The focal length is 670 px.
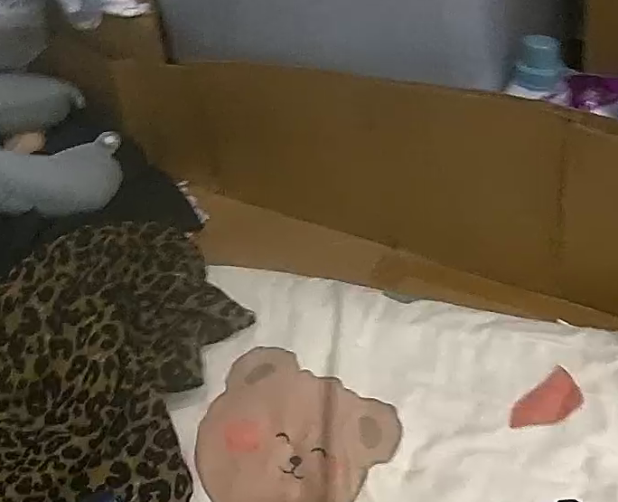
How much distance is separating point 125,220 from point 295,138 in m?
0.254

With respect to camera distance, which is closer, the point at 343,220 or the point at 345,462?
the point at 345,462

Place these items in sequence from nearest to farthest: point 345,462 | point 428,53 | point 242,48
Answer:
point 345,462 < point 428,53 < point 242,48

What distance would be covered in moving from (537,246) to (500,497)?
281 millimetres

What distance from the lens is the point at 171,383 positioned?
0.653m

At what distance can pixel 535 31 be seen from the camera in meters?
0.774

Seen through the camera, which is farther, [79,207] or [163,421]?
[79,207]

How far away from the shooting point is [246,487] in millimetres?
586

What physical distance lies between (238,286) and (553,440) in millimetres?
398

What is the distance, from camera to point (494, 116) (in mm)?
645

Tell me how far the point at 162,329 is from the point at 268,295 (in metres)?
0.135

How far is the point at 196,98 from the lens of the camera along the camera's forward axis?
0.908 metres

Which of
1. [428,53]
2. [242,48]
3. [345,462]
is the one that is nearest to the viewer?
[345,462]

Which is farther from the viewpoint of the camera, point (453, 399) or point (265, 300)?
point (265, 300)

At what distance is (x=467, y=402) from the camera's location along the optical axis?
2.011 feet

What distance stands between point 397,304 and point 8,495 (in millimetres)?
444

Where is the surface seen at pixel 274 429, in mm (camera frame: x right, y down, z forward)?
(-34, 169, 629)

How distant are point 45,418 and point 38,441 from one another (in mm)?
35

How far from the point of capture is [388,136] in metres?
0.746

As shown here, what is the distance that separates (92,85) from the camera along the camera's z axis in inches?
37.87

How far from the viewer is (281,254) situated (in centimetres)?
85.9

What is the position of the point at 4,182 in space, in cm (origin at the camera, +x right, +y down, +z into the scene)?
(-38.5, -9.6, 79.6)

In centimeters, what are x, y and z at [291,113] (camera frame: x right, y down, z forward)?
(-2.3, -16.9, 81.9)
